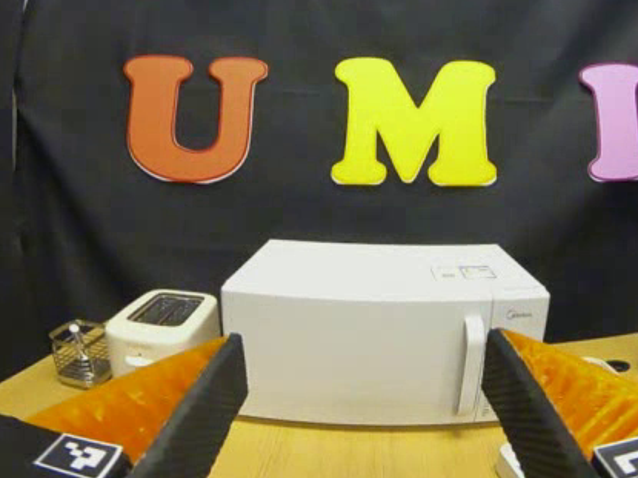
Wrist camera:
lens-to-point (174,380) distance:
132 millimeters
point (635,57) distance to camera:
826 millimeters
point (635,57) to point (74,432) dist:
1137 millimeters
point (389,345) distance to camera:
571 millimeters
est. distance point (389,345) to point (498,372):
444 millimeters
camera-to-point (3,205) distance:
905 millimeters
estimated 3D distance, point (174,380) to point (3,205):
1005 millimeters
